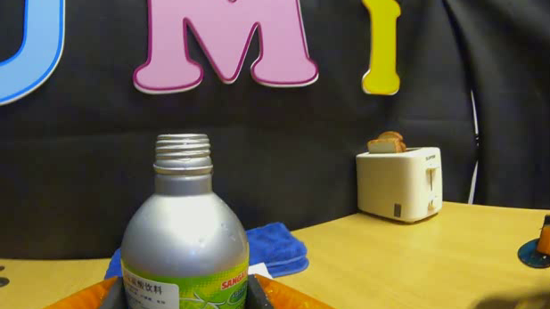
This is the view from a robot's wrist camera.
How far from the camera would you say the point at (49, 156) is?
0.338 m from the camera.
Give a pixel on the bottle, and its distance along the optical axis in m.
(185, 284), 0.095 m
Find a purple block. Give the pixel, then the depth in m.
I don't see the purple block anywhere in the frame.
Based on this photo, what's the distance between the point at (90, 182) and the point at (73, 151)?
Just about 0.064 m.
